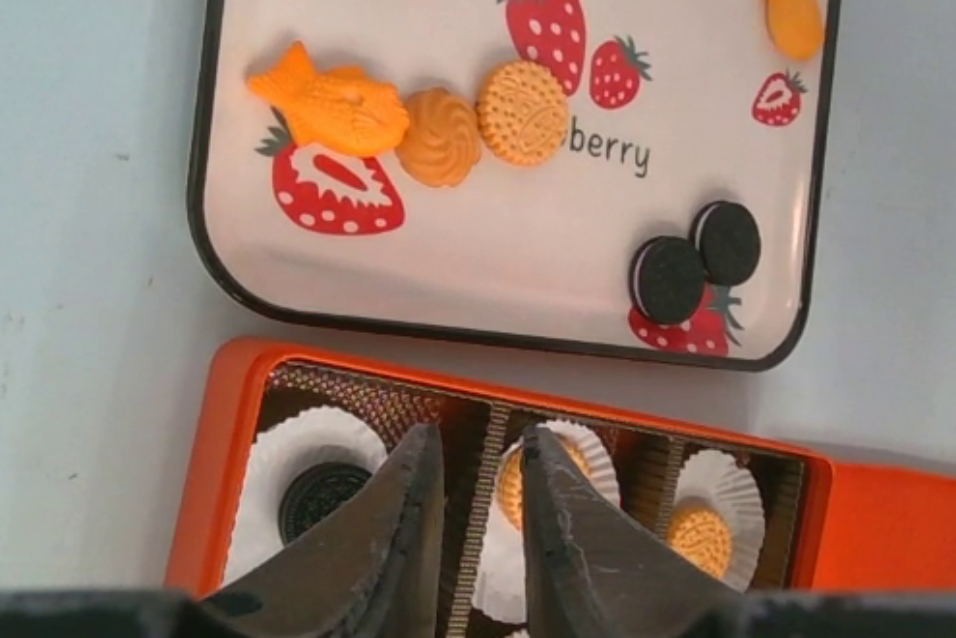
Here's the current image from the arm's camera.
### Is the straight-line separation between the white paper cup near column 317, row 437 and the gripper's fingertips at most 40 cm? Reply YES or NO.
YES

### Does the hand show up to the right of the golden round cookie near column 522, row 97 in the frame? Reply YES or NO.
NO

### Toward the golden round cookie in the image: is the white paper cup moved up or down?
up

